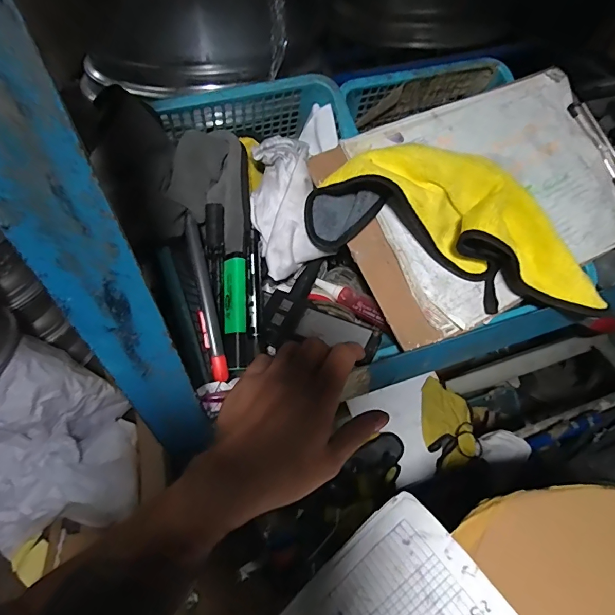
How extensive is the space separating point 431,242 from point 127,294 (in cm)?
28.8

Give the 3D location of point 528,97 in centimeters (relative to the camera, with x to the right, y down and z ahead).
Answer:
(25.9, -24.6, 47.8)

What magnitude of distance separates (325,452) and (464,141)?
365 mm

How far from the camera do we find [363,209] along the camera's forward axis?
0.385 metres

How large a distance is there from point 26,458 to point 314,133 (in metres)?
1.505

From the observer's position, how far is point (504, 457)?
0.849 metres

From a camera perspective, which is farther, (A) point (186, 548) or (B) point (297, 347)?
(B) point (297, 347)

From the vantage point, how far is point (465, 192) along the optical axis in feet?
1.278

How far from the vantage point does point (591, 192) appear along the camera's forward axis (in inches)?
18.07

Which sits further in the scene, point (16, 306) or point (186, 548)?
point (16, 306)

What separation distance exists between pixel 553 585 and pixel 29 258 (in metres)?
0.534

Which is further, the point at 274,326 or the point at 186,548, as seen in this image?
the point at 274,326

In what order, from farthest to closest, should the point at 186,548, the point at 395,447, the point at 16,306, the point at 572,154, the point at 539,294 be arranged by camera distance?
the point at 16,306
the point at 395,447
the point at 572,154
the point at 539,294
the point at 186,548

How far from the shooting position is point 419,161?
0.371 metres

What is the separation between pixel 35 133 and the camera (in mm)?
142

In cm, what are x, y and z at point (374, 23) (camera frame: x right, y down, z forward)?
(16.5, -69.7, 100.2)

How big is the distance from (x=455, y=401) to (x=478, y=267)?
63.7 centimetres

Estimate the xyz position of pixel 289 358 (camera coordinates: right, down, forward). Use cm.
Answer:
(-1.5, 4.2, 33.5)

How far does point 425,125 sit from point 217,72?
40.6 cm

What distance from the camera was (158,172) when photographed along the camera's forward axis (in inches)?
14.68

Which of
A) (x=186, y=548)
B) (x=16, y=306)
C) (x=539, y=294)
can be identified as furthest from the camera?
(x=16, y=306)

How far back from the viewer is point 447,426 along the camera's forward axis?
90.3 cm

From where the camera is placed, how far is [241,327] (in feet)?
1.272
